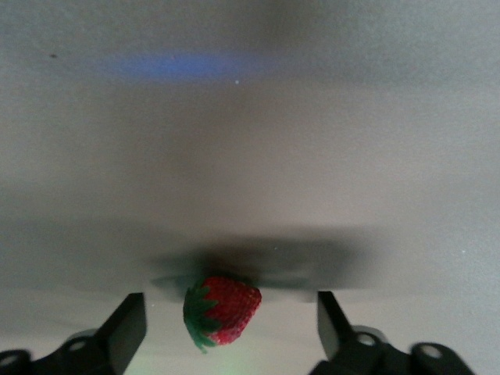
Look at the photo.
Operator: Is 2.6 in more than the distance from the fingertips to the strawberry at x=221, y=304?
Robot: yes
